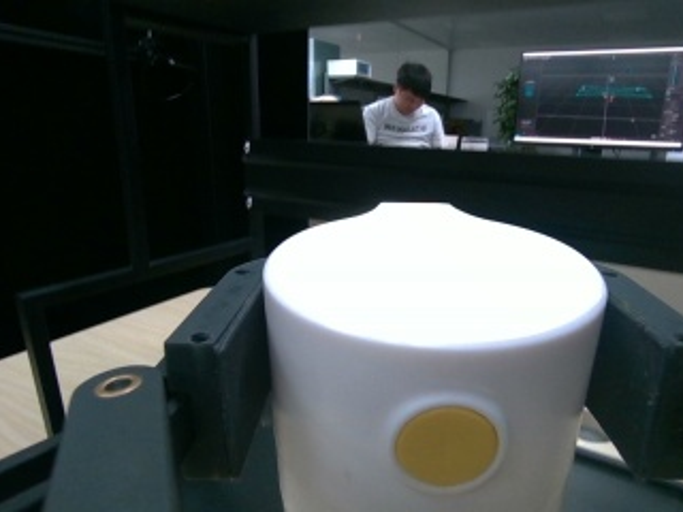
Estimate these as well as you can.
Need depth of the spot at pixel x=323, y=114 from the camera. 2.116 meters
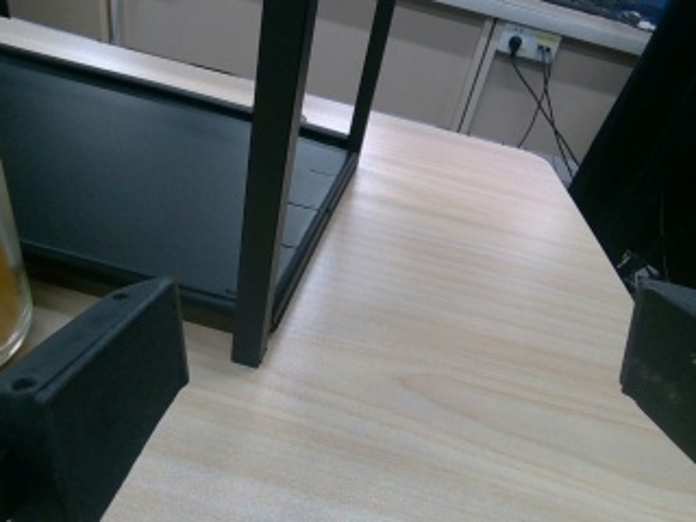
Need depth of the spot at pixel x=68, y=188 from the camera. 0.166 meters
